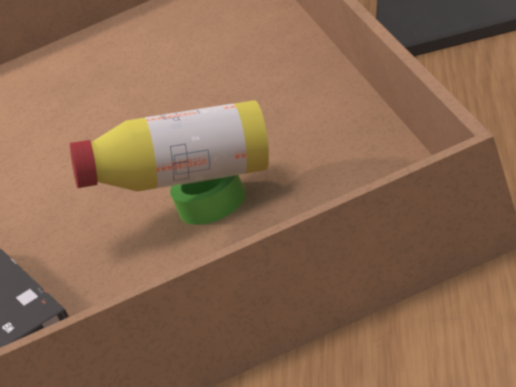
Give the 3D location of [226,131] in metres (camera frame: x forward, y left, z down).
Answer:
(0.887, 0.021, -0.040)

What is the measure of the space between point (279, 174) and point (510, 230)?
8.21 inches

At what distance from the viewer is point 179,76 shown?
1126 mm

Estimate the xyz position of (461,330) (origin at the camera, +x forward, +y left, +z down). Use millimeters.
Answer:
(739, -109, 74)

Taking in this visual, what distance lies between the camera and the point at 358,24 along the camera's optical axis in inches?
37.25

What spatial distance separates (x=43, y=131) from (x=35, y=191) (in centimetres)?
9.8

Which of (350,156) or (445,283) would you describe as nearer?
(445,283)

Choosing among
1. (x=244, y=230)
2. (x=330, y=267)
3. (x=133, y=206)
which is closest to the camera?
(x=330, y=267)

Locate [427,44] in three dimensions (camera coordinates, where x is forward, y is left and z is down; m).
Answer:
(1.014, -0.125, -0.110)

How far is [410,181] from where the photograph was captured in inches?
29.38

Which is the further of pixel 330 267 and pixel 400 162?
pixel 400 162

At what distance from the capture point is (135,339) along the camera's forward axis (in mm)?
747

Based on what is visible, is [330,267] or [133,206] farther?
[133,206]

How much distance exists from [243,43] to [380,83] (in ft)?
0.680

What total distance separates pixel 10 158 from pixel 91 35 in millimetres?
204

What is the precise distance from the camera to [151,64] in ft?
3.825

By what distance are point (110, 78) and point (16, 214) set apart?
7.67 inches

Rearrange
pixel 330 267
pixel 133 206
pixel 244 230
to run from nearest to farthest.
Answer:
1. pixel 330 267
2. pixel 244 230
3. pixel 133 206

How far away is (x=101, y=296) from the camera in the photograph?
885 mm

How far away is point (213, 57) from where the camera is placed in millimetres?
1134

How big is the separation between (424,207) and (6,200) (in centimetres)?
40.4

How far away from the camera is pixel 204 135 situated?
2.901 ft

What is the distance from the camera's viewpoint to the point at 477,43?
1.005m
